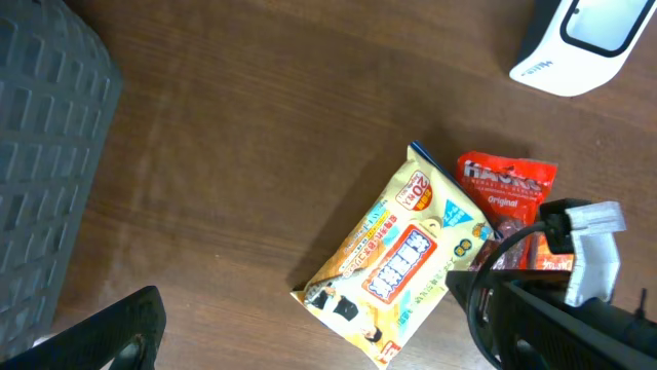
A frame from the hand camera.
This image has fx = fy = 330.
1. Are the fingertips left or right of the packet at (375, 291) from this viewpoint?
left
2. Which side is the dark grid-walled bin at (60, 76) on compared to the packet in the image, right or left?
left
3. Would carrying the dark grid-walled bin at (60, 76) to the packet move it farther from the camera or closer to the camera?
farther
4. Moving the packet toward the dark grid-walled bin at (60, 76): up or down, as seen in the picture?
up
